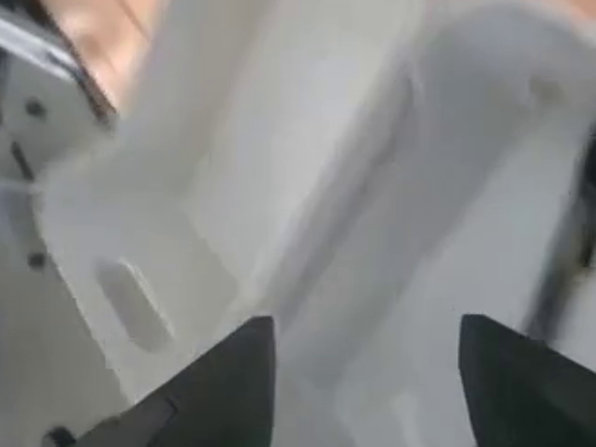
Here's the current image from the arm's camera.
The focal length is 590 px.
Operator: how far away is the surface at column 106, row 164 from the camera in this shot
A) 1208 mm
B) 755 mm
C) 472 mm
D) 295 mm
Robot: D
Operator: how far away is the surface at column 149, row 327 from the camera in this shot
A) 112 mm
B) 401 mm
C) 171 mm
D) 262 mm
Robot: D
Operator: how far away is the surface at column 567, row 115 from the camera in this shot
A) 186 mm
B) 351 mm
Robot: A
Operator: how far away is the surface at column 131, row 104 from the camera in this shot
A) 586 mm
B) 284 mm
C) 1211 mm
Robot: B
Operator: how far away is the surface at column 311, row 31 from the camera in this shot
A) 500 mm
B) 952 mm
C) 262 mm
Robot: C
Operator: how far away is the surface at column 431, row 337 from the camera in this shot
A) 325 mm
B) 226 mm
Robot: B
